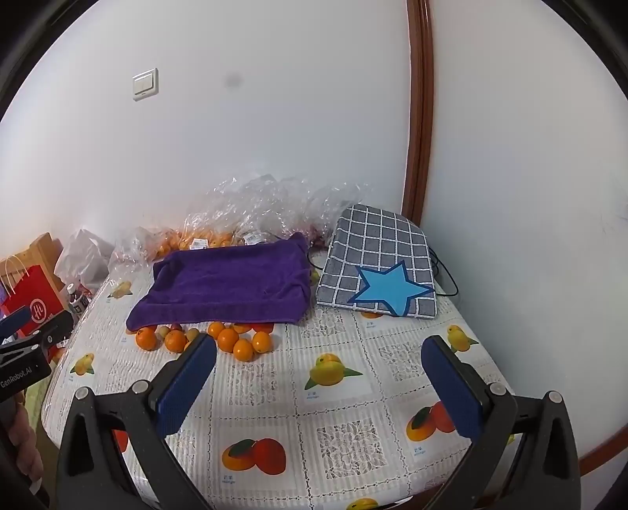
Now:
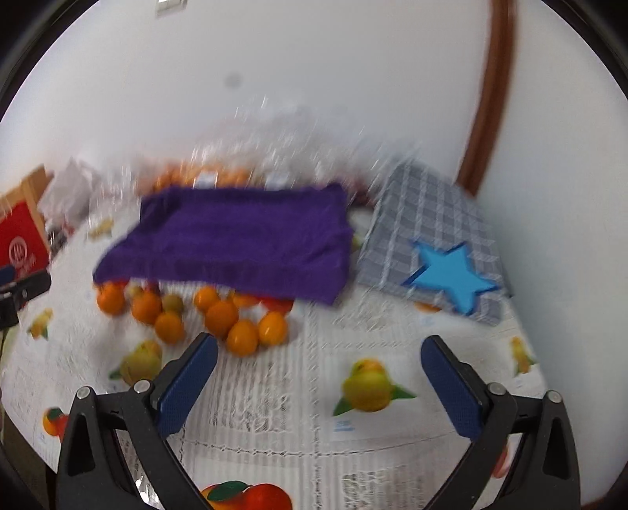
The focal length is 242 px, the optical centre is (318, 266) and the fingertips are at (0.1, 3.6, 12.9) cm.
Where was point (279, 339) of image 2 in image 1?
[266, 348]
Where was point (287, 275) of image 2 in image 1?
[267, 307]
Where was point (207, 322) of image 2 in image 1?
[219, 344]
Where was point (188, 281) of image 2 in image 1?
[201, 321]
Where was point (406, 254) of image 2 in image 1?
[354, 277]
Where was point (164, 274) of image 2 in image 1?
[183, 318]
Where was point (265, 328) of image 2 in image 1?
[256, 341]
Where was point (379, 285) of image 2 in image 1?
[332, 304]
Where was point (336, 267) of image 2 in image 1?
[299, 297]
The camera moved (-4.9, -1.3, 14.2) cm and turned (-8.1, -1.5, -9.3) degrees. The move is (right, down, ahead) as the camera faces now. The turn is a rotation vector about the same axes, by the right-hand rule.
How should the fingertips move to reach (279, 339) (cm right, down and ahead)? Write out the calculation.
Match in image 1: (266, 348)
Lens distortion: small
With the camera's turn undone = (266, 348) rotated by (8.1, 1.5, 9.3) degrees = (265, 303)
Parallax in y = 303 - 339 = -36 px
Pixels from centre = 303 - 266 = 37 px
Depth = (focal length * move down - pixels from centre * move ahead) / parallax = (242 * (-1.3) - 37 * 14.2) / (-36) = (-314.6 - 525.4) / (-36) = -840 / (-36) = 23.3 cm
Right of the camera ≈ -4.0 cm
Down from the camera ≈ 7.3 cm
From the fingertips = (right, down, depth) - fingertips = (-4.0, 7.3, 23.3) - (0.1, 3.6, 12.9) = (-4.1, 3.7, 10.4) cm
If I closed now, would that point be between the fingertips? no
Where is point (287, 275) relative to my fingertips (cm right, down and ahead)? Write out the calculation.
Match in image 1: (267, 307)
Lens distortion: too large to triangulate
Depth ≈ 28.0 cm
Right of the camera = (x - centre x) * depth / focal length = (287 - 318) * 28.0 / 242 = -3.6 cm
Down from the camera = (y - centre y) * depth / focal length = (275 - 266) * 28.0 / 242 = 1.0 cm
From the fingertips = (right, down, depth) - fingertips = (-3.6, 1.0, 28.0) - (0.1, 3.6, 12.9) = (-3.7, -2.6, 15.1) cm
If I closed now, would that point be between the fingertips? no
